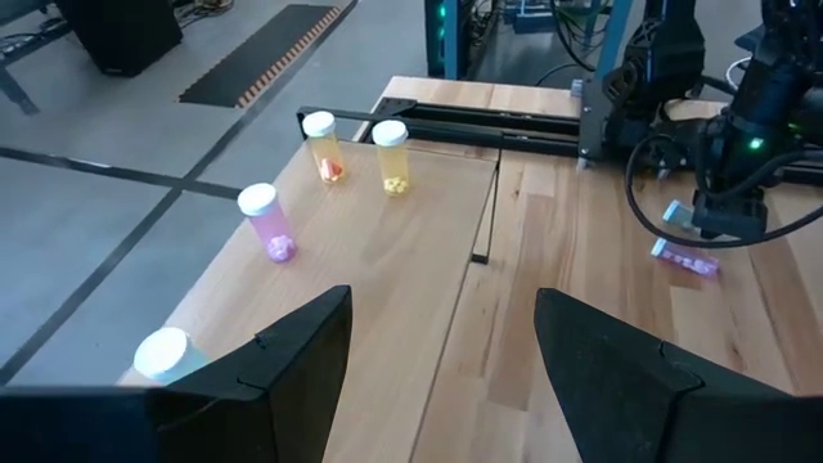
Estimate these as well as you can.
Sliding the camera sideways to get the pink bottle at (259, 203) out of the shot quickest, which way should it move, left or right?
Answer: right
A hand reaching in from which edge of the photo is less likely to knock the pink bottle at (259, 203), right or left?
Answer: right
